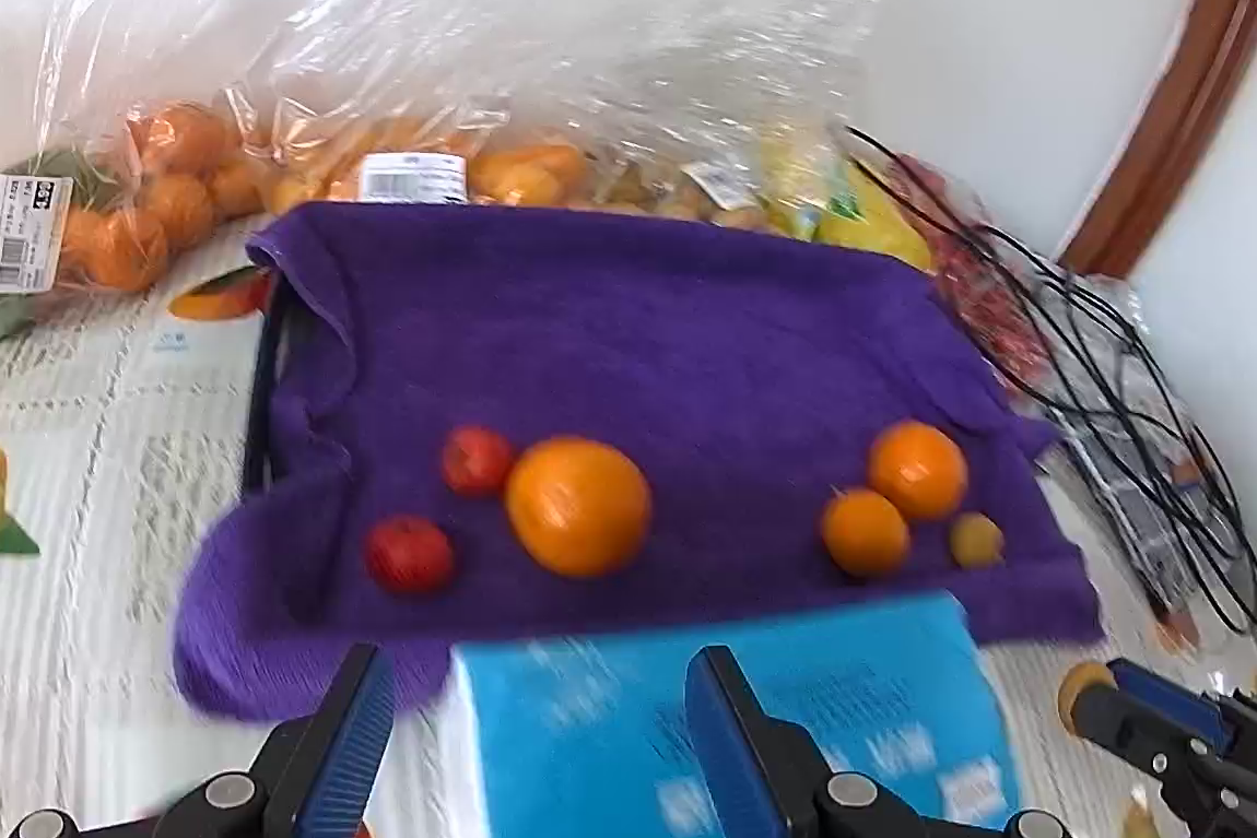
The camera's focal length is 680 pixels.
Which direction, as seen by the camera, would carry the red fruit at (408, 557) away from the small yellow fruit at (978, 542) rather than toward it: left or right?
Left
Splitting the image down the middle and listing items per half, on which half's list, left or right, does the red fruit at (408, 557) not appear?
Right
